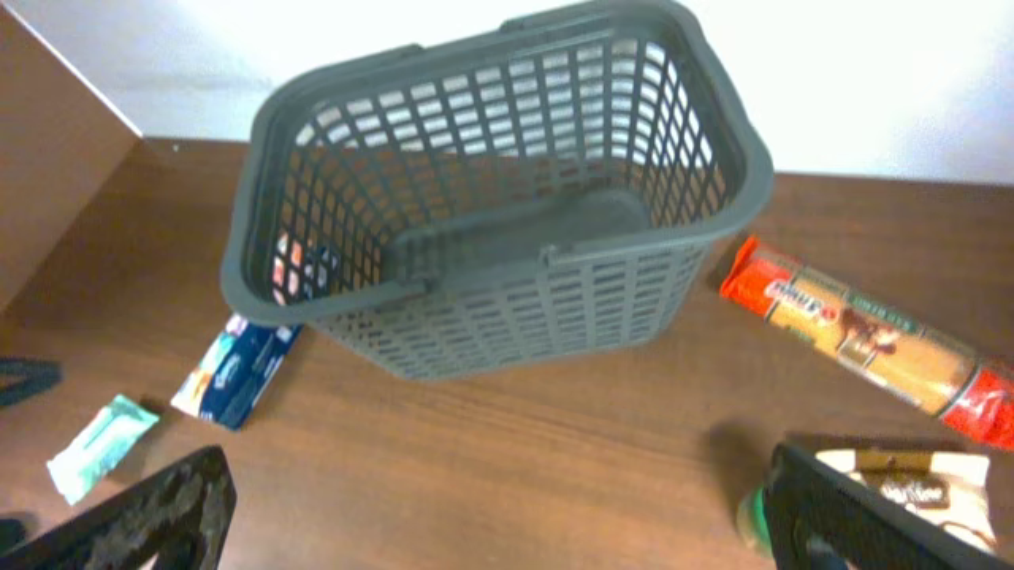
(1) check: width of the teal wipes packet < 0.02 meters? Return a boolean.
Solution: false
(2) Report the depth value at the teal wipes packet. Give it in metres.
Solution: about 0.632 meters
